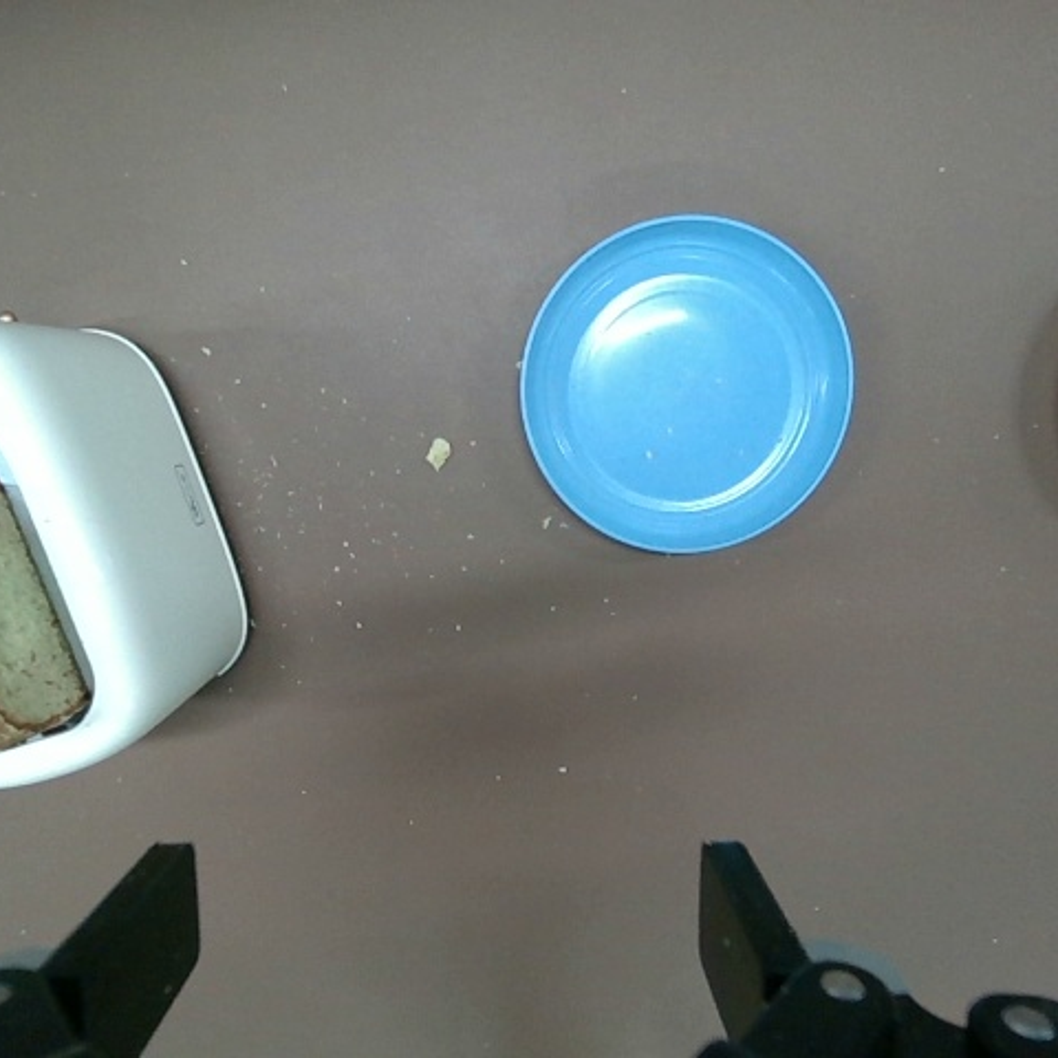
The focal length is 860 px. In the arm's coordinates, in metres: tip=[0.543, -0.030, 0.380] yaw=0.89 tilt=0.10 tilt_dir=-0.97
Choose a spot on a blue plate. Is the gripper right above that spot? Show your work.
Blue plate: pixel (686, 378)
Where the gripper would land: (506, 522)
Gap right in the picture ≈ 0.111 m
Gap up in the picture ≈ 0.089 m
Picture right, in the arm's axes = (cos(yaw), sin(yaw)) = (cos(0.89), sin(0.89)) = (0.629, 0.777)
Picture up, in the arm's axes = (-sin(yaw), cos(yaw)) = (-0.777, 0.629)
Move = gap right * picture right + gap up * picture up = 0.111 * (0.629, 0.777) + 0.089 * (-0.777, 0.629) = (0.001, 0.142) m
Goal = tip + move = (0.543, -0.030) + (0.001, 0.142) = (0.544, 0.112) m
Distance to move = sqrt(0.001^2 + 0.142^2) = 0.142 m
Lined up (within 0.02 m)? 0.142 >= 0.02, so no
